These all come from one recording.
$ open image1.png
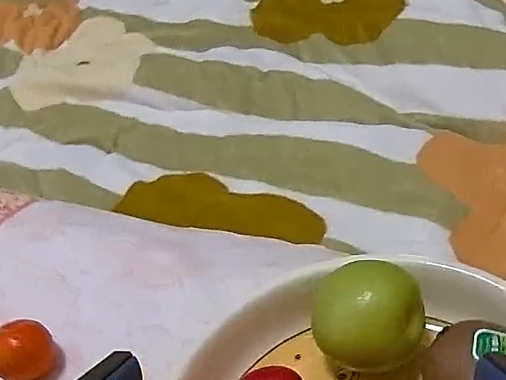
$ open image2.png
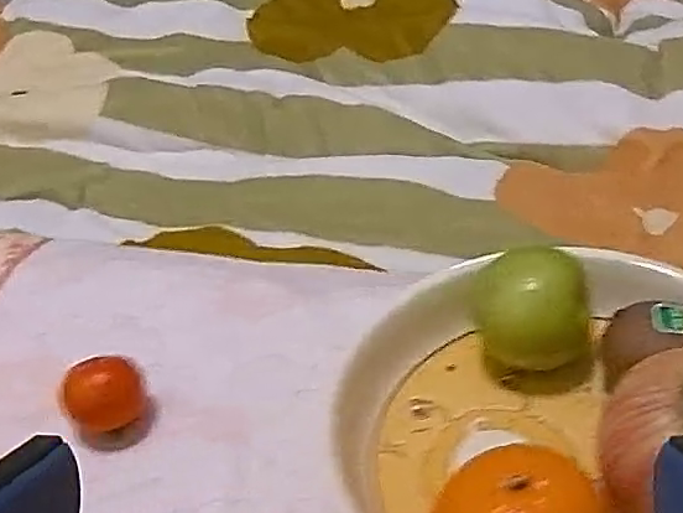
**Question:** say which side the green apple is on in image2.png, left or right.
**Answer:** right

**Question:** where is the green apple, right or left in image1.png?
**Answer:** right

